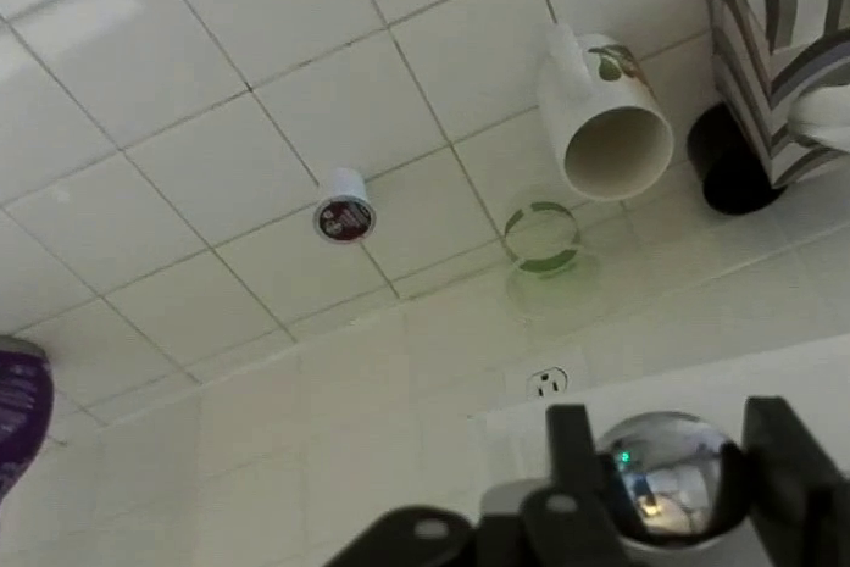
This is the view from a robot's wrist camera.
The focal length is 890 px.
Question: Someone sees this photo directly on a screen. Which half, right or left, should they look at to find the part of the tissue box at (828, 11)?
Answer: Right

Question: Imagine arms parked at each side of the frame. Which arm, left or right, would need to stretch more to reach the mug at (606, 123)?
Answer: Left

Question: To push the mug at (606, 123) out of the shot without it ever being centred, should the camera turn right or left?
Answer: Left

